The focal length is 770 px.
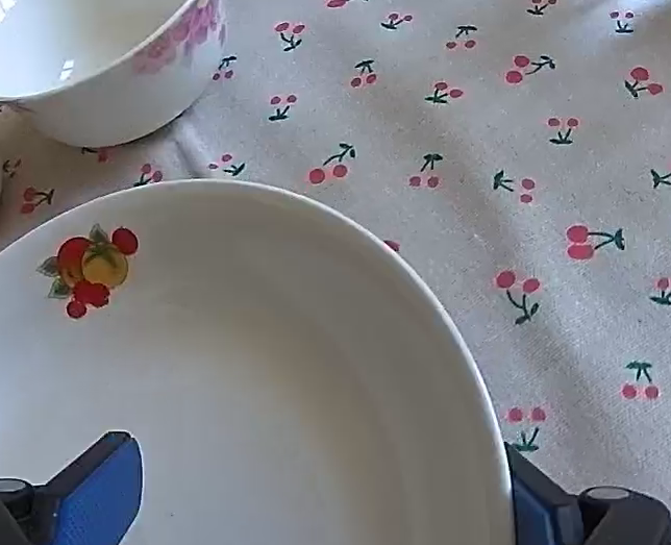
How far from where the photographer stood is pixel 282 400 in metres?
0.157

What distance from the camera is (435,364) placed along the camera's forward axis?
136 millimetres

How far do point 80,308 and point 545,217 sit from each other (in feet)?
0.454

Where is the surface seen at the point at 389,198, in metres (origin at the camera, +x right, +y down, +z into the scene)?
(0.018, -0.024, 0.253)

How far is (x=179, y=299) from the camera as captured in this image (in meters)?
0.173

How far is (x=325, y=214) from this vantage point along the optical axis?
0.503 feet

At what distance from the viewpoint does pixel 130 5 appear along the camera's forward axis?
31.5cm

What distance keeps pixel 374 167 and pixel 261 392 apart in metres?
0.121

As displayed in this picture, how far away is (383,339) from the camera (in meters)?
0.145

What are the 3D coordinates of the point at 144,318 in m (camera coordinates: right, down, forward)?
(-0.044, 0.011, 0.177)

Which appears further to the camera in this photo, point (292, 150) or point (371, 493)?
point (292, 150)

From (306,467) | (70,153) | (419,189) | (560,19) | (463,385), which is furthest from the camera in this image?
(70,153)

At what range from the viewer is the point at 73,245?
17.9cm

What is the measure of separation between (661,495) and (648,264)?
0.225ft

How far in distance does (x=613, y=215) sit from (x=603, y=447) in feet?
0.240

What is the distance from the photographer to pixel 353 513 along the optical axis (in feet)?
0.463

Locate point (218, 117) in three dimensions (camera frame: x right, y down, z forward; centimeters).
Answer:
(-4.5, -6.0, 29.5)

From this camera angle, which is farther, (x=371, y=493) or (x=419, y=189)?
(x=419, y=189)

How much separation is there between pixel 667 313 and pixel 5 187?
0.265m

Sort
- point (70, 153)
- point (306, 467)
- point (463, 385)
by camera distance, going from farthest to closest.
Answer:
point (70, 153) > point (306, 467) > point (463, 385)

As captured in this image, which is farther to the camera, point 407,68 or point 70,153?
point 70,153

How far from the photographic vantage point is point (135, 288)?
0.581ft

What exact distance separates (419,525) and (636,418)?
9.0 centimetres
